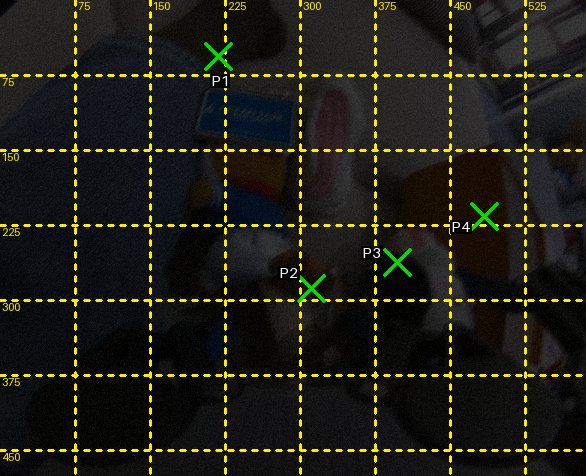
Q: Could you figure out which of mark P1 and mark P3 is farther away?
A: The farther one is mark P1.
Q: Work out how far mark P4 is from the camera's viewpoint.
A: Around 183 mm.
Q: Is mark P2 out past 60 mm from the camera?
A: yes
